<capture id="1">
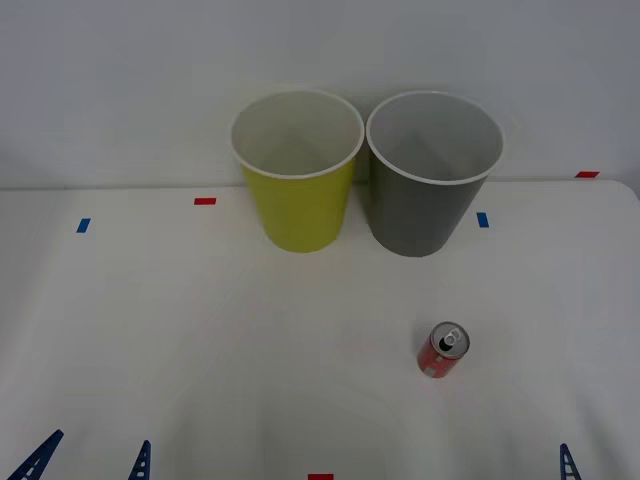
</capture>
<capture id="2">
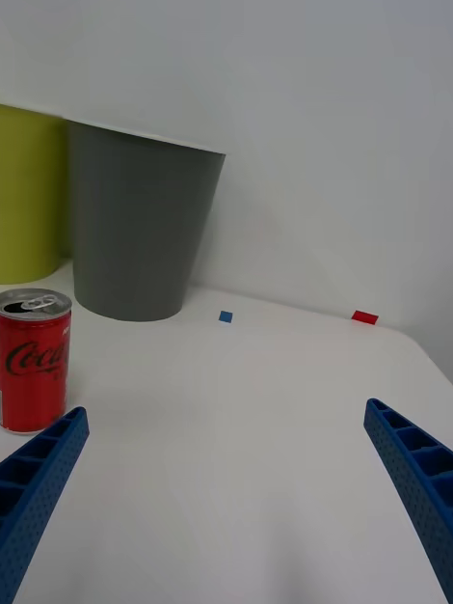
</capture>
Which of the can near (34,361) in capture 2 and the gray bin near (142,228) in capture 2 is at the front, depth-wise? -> The can
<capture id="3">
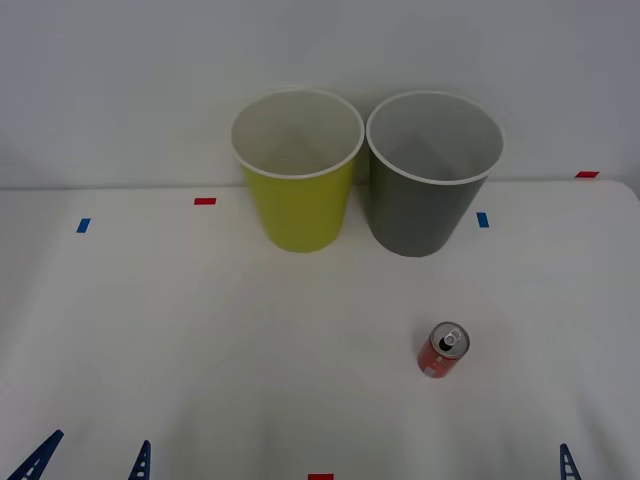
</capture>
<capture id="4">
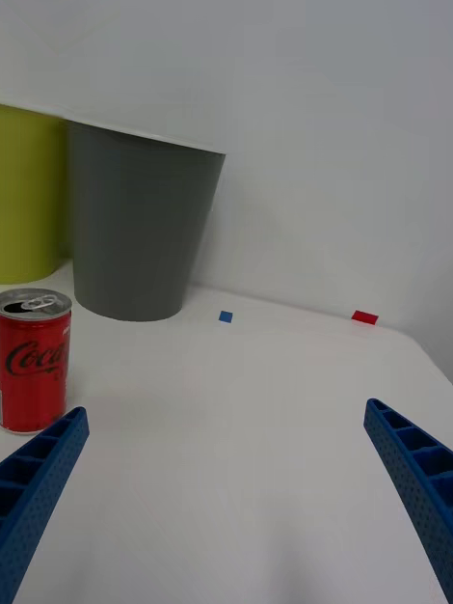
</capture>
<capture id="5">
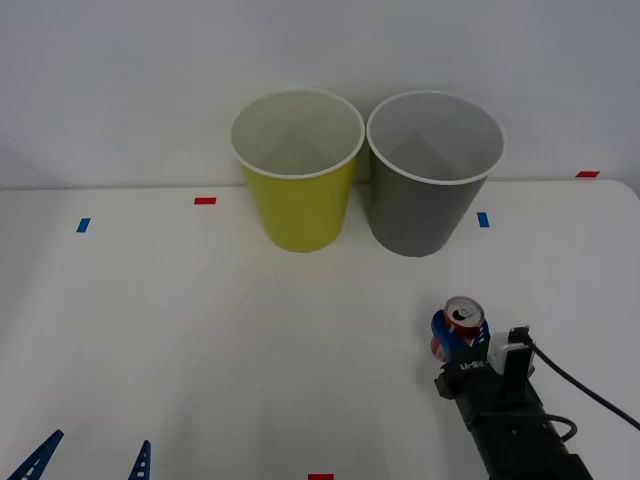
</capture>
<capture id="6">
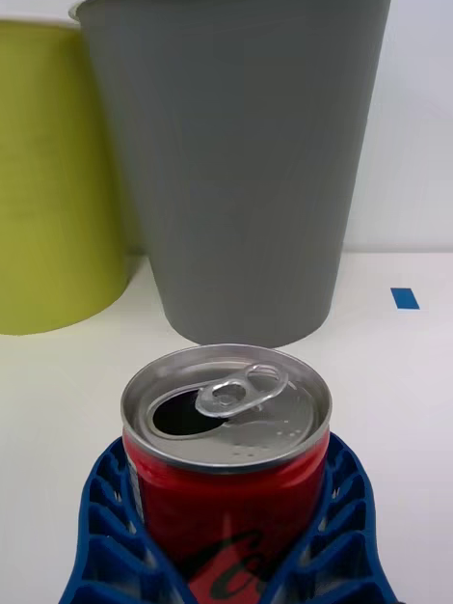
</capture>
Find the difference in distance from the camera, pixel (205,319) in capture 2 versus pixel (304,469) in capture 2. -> 23.5 cm
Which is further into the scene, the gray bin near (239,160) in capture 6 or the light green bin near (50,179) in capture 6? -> The light green bin
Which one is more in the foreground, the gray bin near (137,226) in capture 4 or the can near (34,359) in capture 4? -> The can
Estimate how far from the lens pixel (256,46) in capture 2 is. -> 53.6 cm
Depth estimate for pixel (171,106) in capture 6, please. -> 20.4 cm
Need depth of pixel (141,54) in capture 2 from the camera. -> 54.9 cm
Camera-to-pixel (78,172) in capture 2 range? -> 43.6 cm
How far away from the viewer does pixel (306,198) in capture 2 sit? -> 61.4 cm
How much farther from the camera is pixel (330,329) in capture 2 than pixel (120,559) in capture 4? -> 40.8 cm
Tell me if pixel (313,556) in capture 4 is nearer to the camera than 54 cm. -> Yes
